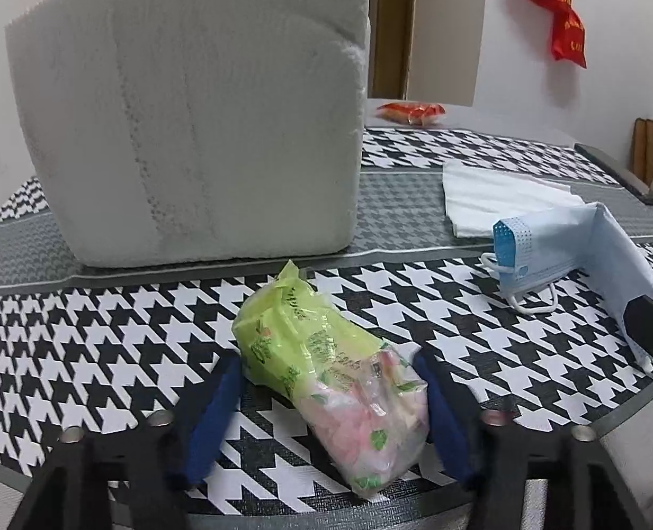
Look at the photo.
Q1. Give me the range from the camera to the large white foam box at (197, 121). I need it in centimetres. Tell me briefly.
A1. The camera is separated from the large white foam box at (197, 121) by 10.3 centimetres.

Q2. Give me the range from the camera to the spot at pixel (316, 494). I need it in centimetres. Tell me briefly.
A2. The camera is separated from the spot at pixel (316, 494) by 8.0 centimetres.

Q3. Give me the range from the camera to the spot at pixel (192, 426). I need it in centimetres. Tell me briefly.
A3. The camera is separated from the spot at pixel (192, 426) by 7.0 centimetres.

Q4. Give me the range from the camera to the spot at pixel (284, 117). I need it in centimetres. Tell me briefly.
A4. The camera is separated from the spot at pixel (284, 117) by 10.6 centimetres.

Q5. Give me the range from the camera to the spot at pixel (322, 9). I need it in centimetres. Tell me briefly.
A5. The camera is separated from the spot at pixel (322, 9) by 8.3 centimetres.

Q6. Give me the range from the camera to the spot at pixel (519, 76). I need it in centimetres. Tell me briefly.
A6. The camera is separated from the spot at pixel (519, 76) by 106.1 centimetres.

